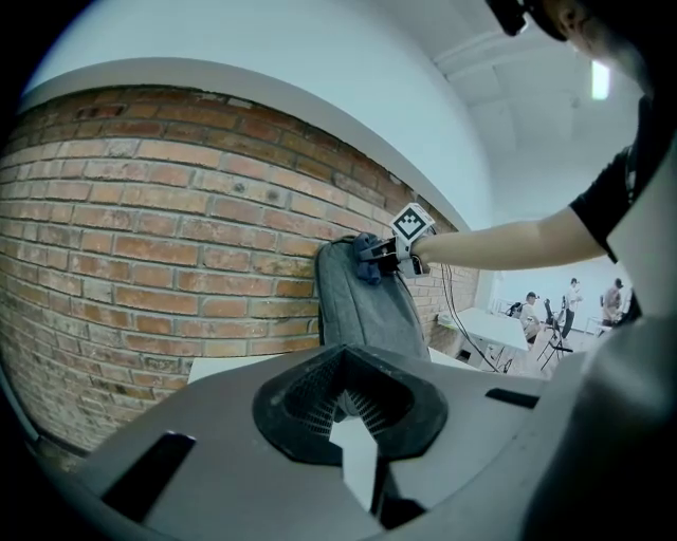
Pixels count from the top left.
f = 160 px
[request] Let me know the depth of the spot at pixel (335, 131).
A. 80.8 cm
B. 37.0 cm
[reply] B
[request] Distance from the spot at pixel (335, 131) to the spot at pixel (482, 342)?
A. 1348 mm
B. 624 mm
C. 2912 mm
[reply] A
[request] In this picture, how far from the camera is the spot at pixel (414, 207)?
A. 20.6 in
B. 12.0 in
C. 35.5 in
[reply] B
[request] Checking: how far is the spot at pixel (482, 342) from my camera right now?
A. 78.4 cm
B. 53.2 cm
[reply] A
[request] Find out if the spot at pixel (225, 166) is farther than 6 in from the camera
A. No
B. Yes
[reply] B
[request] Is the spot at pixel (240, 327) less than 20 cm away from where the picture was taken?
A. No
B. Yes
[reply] A
